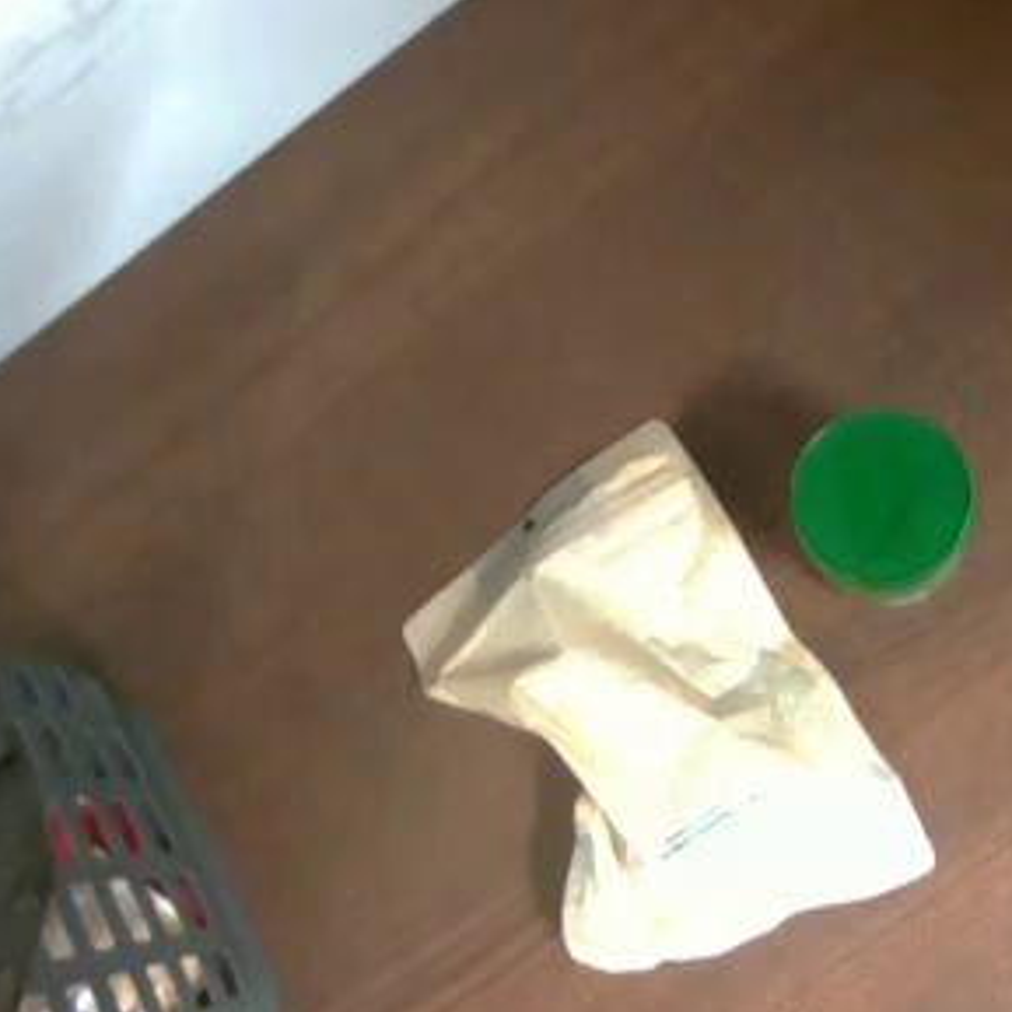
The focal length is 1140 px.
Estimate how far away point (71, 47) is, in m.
0.506
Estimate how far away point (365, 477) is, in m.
0.557
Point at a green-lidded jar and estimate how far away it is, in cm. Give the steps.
Pixel: (884, 484)
Opposite edges: (882, 411), (882, 600)
Apparent size = 600 - 411 = 189 px
Physical size ≈ 6.9 cm
Distance from the camera = focal length · physical size / apparent size = 1140 · 6.9 / 189 = 41.6 cm
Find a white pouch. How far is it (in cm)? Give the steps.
Pixel: (604, 639)
Opposite edges: (516, 529), (773, 925)
Apparent size = √((773 - 516)² + (925 - 529)²) = 472 px
Physical size ≈ 19.7 cm
Distance from the camera = focal length · physical size / apparent size = 1140 · 19.7 / 472 = 47.6 cm
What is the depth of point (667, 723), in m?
0.448
